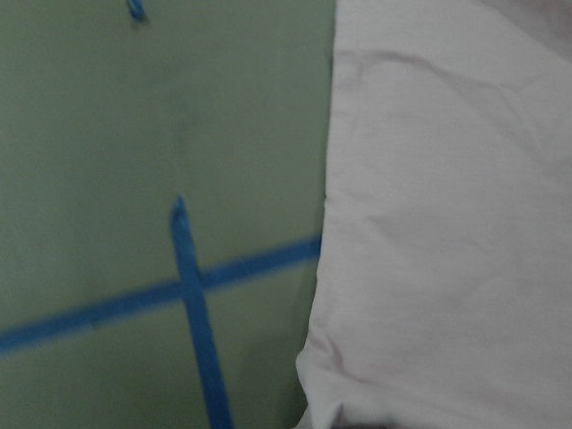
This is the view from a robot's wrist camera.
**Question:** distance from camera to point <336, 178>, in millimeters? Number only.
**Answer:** 220

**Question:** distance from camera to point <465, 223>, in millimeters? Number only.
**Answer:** 205

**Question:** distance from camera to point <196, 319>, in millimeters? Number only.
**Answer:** 206

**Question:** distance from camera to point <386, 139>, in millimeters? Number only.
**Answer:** 223

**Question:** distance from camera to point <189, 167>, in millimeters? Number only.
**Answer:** 231

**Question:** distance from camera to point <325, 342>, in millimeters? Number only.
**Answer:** 195

